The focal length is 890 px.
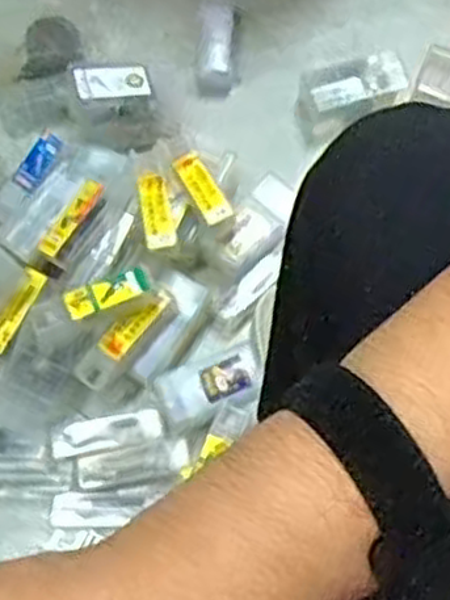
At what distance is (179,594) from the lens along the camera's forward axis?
0.22 m

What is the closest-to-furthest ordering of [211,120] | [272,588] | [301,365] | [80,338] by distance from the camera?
[272,588] < [301,365] < [80,338] < [211,120]

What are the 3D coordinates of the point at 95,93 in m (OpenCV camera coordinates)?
(-0.117, -0.187, 0.816)

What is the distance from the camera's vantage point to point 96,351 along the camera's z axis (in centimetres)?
75.9

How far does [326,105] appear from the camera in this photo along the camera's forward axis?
0.86 metres

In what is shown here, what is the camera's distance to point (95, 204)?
794 mm

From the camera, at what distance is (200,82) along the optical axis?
89.2 centimetres

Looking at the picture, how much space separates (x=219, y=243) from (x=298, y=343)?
0.36m

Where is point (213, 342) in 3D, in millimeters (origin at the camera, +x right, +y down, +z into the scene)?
(-10, 39, 827)

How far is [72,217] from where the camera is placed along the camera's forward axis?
789mm

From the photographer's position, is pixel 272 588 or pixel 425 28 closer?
pixel 272 588

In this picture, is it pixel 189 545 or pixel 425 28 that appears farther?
pixel 425 28

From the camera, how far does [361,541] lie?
9.01 inches

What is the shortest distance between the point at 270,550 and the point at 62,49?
727 millimetres

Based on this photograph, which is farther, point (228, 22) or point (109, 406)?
point (228, 22)

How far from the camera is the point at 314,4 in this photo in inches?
36.99

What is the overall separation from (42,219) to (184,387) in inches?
7.56

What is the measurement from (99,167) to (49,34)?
5.85 inches

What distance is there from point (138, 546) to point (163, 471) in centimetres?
56.1

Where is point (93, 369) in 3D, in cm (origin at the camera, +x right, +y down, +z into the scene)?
(-11.0, 5.8, 76.3)

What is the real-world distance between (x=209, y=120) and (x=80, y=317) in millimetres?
267

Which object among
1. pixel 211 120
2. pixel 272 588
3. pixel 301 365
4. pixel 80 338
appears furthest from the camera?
pixel 211 120

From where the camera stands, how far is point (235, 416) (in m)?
0.74
